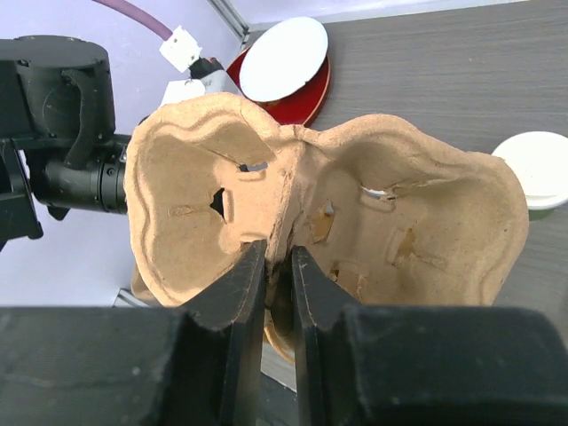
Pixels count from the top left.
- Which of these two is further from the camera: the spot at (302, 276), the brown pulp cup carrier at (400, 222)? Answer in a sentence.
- The brown pulp cup carrier at (400, 222) is further away.
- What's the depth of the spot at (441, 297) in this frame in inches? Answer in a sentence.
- That's 6.1 inches.
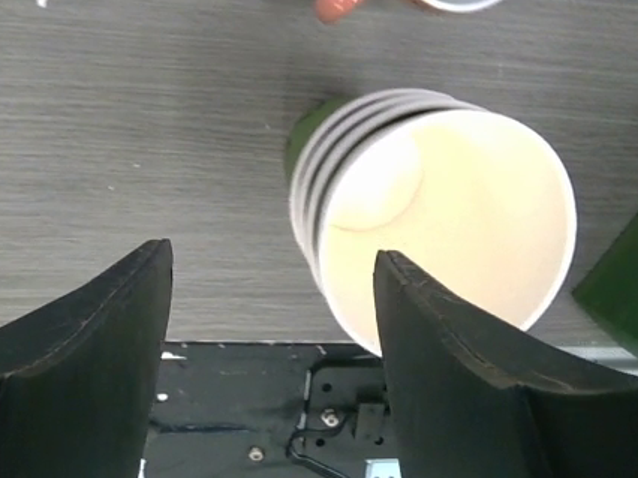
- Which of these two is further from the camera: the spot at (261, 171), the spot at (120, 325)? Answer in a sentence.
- The spot at (261, 171) is further away.
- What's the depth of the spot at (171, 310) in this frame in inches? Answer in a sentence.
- That's 13.8 inches.
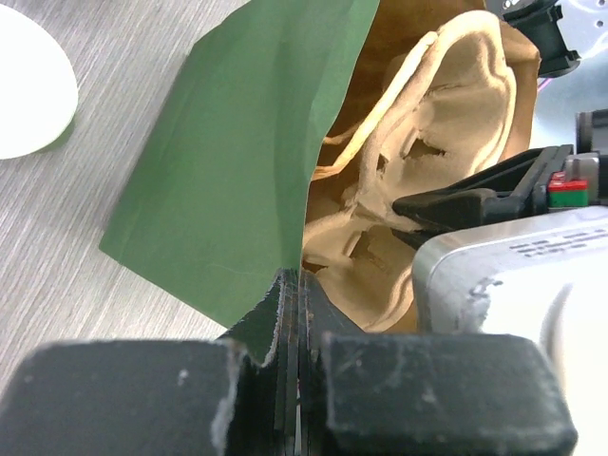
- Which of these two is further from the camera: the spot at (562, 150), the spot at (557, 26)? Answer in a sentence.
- The spot at (557, 26) is further away.
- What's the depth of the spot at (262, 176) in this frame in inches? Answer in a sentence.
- That's 7.2 inches.
